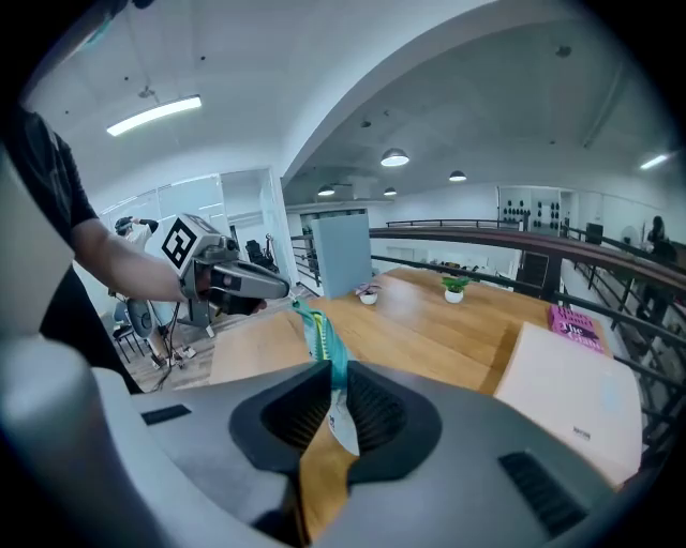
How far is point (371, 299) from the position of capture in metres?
0.563

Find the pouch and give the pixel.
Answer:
(322, 344)

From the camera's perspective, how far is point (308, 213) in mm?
5249

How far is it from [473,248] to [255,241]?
675.9 cm

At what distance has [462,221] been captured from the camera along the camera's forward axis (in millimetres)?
4629

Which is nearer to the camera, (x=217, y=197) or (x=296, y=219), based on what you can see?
(x=217, y=197)

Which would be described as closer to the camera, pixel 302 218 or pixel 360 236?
pixel 360 236

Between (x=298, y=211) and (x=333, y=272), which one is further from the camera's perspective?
(x=298, y=211)

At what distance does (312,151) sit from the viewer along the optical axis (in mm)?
1793

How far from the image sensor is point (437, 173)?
4.324m

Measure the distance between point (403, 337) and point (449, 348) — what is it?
11.8 centimetres

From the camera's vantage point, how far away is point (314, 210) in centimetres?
526.1

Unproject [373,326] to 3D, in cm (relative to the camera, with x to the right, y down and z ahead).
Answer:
(8.8, 13.9, 46.0)

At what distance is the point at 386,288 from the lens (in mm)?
693

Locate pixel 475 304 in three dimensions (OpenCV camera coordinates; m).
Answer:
(0.454, 0.085, 0.463)

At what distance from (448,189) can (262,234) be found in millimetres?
6423

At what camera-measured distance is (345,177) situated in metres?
4.922

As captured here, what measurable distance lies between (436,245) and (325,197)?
4.201 metres
